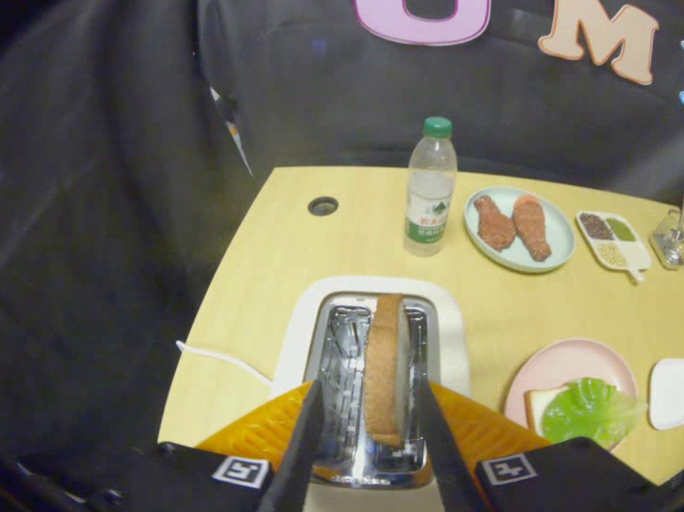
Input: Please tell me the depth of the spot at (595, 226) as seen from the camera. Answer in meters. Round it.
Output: ~0.45 m.
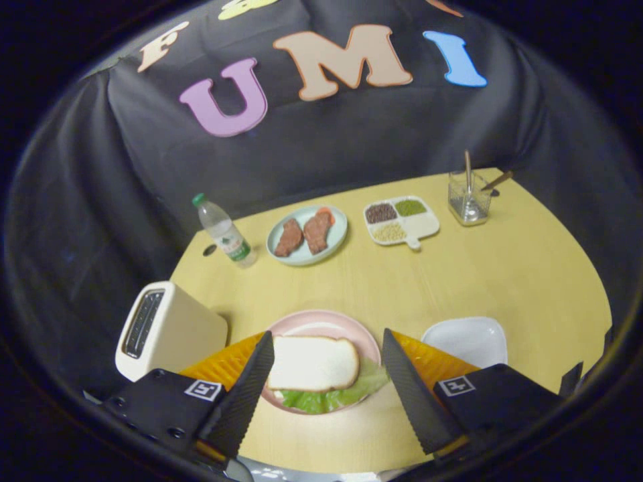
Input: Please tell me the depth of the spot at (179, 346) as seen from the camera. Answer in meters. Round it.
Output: ~0.24 m.
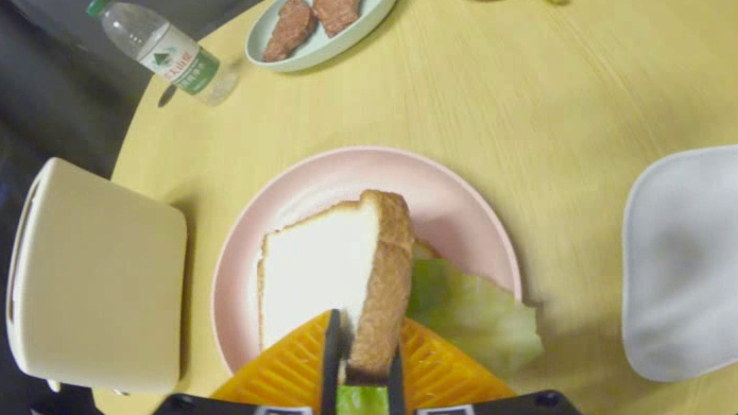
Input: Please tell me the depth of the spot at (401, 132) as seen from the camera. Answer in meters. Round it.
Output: ~0.25 m.
